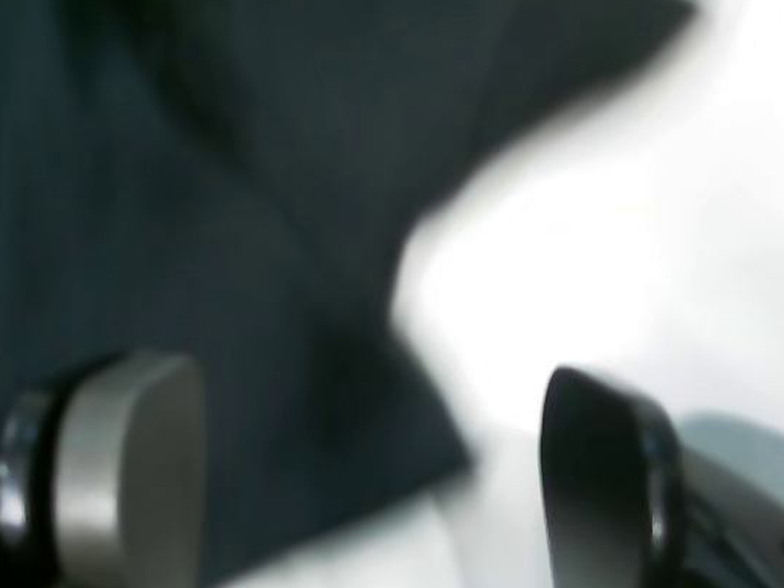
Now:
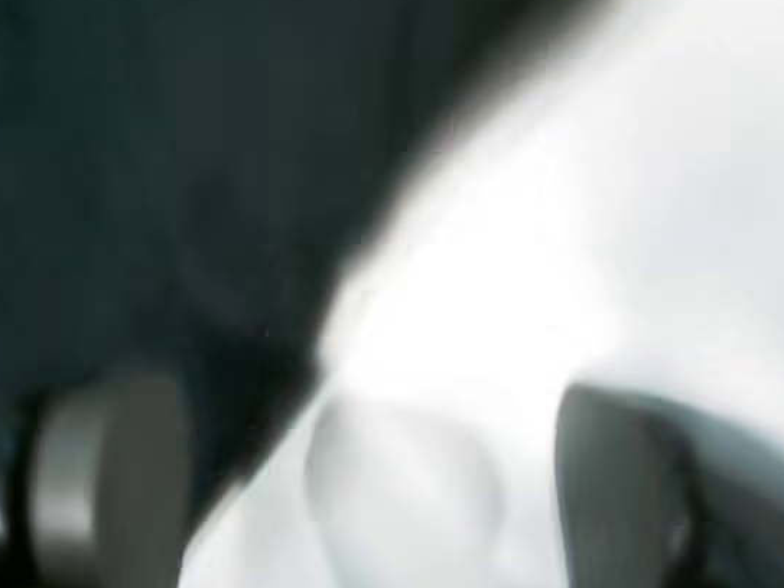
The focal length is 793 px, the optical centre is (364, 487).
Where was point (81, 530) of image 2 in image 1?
moved
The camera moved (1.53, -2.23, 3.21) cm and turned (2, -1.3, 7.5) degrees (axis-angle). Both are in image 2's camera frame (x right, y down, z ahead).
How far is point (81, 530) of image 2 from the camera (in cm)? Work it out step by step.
In image 1: it moved, so can't triangulate
Estimated depth ≈ 7.8 cm
